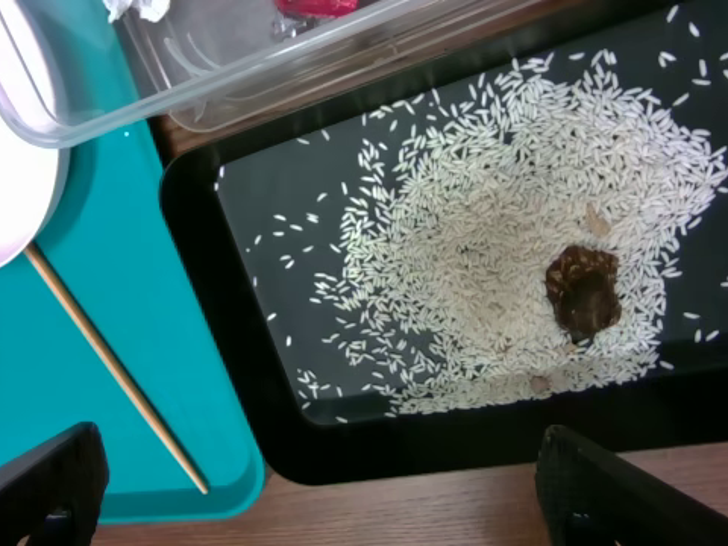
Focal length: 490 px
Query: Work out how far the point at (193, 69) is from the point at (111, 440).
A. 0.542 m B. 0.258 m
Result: B.
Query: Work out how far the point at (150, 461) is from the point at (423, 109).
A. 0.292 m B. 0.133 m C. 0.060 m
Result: A.
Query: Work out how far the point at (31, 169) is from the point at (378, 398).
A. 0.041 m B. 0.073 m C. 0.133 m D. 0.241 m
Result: D.
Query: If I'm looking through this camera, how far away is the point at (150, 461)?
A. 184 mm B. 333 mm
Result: B.
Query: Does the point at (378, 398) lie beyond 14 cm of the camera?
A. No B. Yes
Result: B.
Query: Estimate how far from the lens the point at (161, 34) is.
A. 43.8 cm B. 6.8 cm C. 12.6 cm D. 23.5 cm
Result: D.
